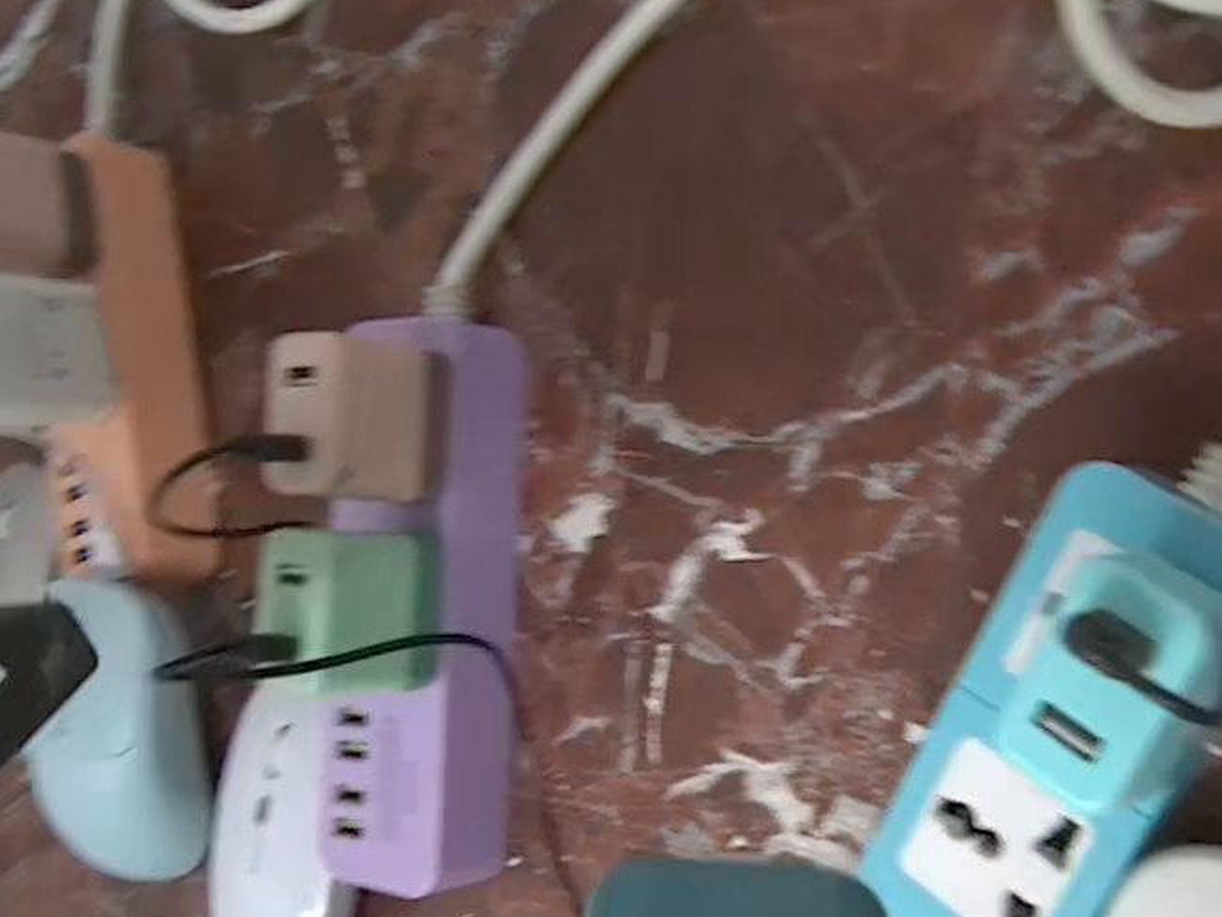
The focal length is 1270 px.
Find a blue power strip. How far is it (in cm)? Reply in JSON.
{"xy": [1047, 776], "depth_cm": 22.9}
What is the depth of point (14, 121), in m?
0.550
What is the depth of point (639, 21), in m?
0.366
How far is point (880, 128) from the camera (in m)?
0.333
